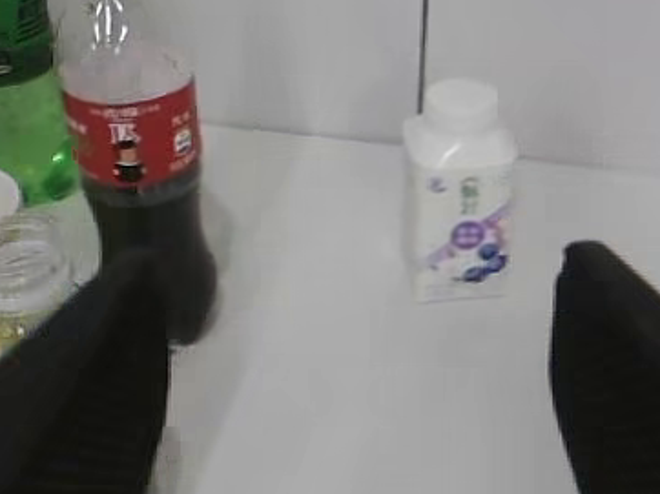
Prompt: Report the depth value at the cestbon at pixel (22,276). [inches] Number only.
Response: 11.7

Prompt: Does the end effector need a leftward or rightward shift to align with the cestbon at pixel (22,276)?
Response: left

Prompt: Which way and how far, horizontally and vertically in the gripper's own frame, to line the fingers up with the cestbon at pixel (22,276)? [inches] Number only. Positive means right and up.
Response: -4.4, -3.7

